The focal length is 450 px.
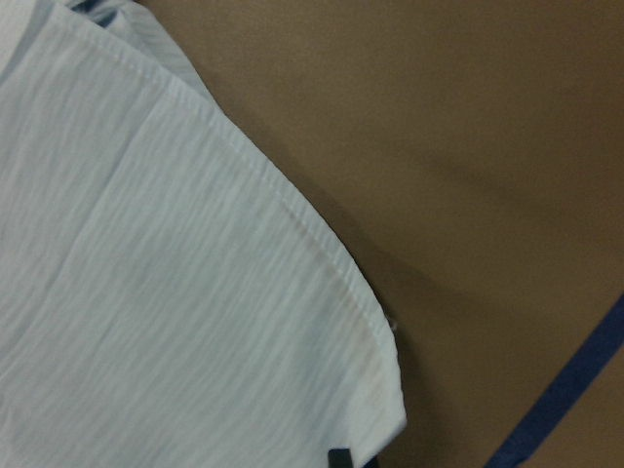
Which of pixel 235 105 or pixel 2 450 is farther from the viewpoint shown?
pixel 2 450

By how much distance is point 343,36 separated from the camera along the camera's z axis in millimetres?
167

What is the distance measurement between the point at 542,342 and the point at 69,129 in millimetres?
197

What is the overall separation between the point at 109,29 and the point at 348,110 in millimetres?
101

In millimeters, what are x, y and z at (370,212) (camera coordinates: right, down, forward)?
(21, -8, 167)

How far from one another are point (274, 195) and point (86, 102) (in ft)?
0.280

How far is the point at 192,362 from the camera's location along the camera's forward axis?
0.180 meters

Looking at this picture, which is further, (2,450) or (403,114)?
(2,450)

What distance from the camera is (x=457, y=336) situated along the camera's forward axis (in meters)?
0.161

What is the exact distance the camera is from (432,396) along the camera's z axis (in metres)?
0.163

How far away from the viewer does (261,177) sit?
173 millimetres

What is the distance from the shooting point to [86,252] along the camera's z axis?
18.8cm

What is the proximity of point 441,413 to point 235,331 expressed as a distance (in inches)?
3.24

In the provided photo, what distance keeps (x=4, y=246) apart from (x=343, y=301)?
0.149m

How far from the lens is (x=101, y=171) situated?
0.606ft

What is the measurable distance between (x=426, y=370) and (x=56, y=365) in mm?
154

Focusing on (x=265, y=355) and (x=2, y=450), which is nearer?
(x=265, y=355)

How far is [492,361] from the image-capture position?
0.520 feet

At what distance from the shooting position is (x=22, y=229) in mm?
192

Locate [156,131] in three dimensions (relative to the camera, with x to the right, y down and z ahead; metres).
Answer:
(-0.063, -0.041, 0.180)

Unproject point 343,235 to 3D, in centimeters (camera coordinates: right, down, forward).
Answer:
(1.1, 0.1, 16.9)
